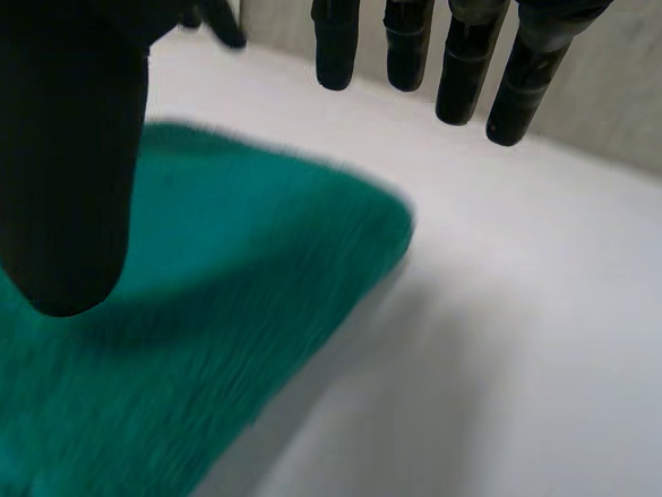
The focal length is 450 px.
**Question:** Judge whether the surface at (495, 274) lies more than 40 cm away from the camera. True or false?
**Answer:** false

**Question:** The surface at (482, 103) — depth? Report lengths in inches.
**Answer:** 25.3 in

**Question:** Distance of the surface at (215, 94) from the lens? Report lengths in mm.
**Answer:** 514 mm

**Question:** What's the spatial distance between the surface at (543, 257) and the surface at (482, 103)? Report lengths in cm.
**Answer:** 36.9 cm

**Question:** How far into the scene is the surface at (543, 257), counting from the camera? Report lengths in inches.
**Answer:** 13.7 in

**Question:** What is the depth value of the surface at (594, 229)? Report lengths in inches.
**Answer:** 15.9 in

